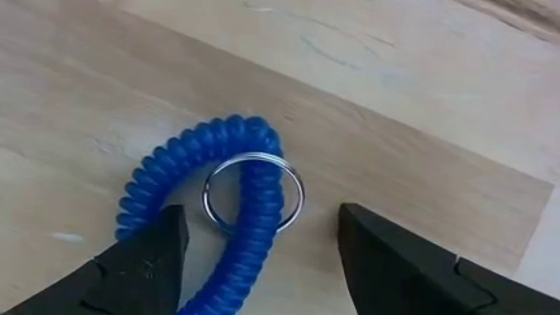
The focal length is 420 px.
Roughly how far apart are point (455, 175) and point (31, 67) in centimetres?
11.5

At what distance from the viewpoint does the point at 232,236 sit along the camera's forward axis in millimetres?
111

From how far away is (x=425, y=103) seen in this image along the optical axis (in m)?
0.116

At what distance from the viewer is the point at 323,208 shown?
11.5 centimetres

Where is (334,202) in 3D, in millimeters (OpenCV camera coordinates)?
(14, 12, 116)

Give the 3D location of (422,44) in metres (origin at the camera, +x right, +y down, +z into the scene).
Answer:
(0.037, -0.029, 0.115)

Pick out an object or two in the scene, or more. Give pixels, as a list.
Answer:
- blue ring band (207,231)

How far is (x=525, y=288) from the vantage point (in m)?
0.070

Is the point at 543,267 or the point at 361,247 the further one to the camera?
the point at 543,267

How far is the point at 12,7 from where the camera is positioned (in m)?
0.101

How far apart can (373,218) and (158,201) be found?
5.3 cm

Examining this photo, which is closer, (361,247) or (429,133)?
(361,247)

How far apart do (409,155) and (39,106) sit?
0.321 ft

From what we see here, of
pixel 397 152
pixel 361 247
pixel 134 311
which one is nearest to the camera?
pixel 134 311

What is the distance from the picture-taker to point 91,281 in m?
0.063

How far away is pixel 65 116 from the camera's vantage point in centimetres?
10.5

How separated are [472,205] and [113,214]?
96mm

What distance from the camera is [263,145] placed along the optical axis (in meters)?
0.107
